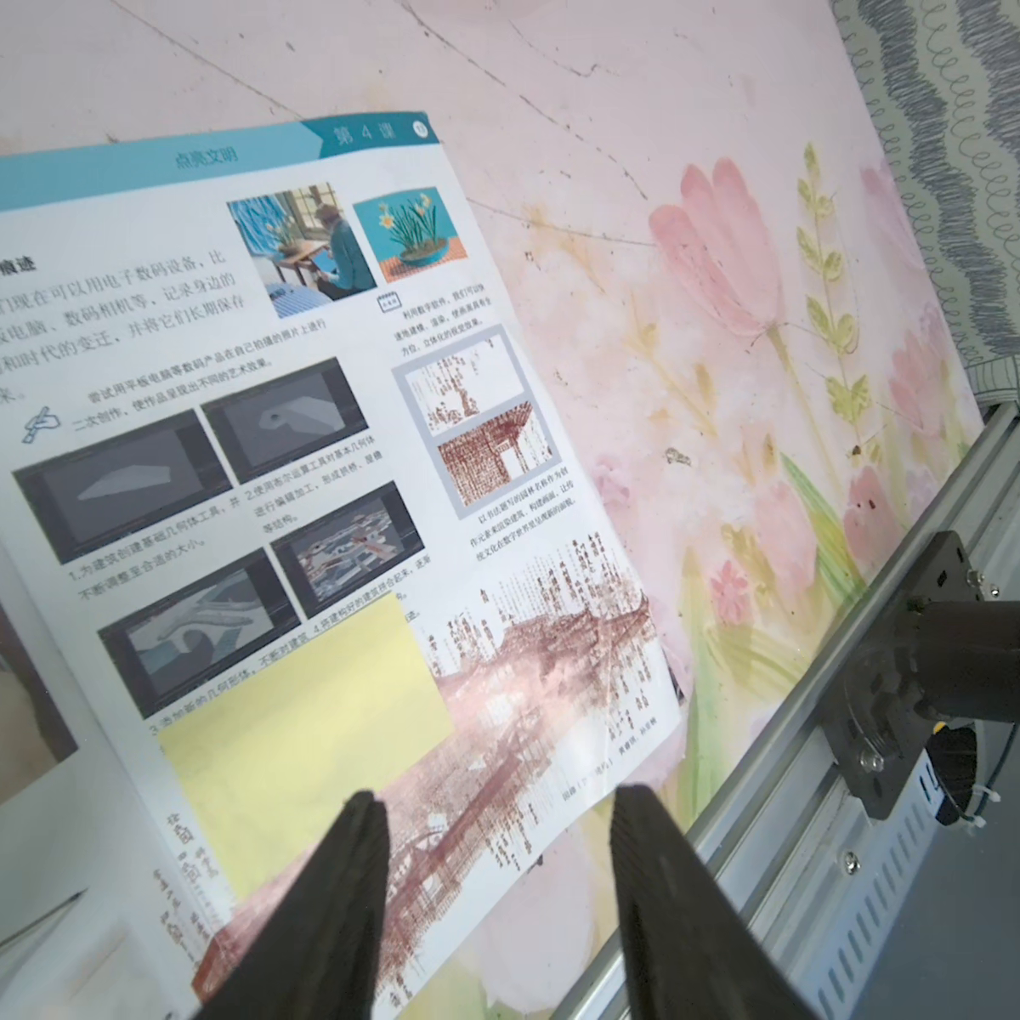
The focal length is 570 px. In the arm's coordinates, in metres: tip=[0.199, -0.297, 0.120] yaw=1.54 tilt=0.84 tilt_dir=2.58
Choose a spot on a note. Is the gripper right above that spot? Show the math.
Note: pixel (306, 732)
Spot straight below the gripper: (348, 739)
Error right in the image ≈ -0.013 m
Error up in the image ≈ 0.003 m
Image right, in the arm's axes = (cos(yaw), sin(yaw)) = (cos(1.54), sin(1.54)) = (0.031, 1.000)
Image up, in the arm's axes = (-sin(yaw), cos(yaw)) = (-1.000, 0.031)
Move = error right * image right + error up * image up = -0.013 * (0.031, 1.000) + 0.003 * (-1.000, 0.031) = (-0.003, -0.013) m
New position = tip + move = (0.199, -0.297) + (-0.003, -0.013) = (0.196, -0.310) m
Distance to move = sqrt((-0.003)^2 + (-0.013)^2) = 0.013 m
Lined up (within 0.02 m)? 0.013 < 0.02, so yes
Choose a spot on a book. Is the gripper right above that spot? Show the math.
Book: pixel (191, 371)
Spot straight below the gripper: (348, 739)
Error right in the image ≈ -0.054 m
Error up in the image ≈ 0.102 m
Image right, in the arm's axes = (cos(yaw), sin(yaw)) = (cos(1.54), sin(1.54)) = (0.031, 1.000)
Image up, in the arm's axes = (-sin(yaw), cos(yaw)) = (-1.000, 0.031)
Move = error right * image right + error up * image up = -0.054 * (0.031, 1.000) + 0.102 * (-1.000, 0.031) = (-0.104, -0.051) m
New position = tip + move = (0.199, -0.297) + (-0.104, -0.051) = (0.095, -0.348) m
Distance to move = sqrt((-0.104)^2 + (-0.051)^2) = 0.116 m
Lined up (within 0.02 m)? 0.116 >= 0.02, so no
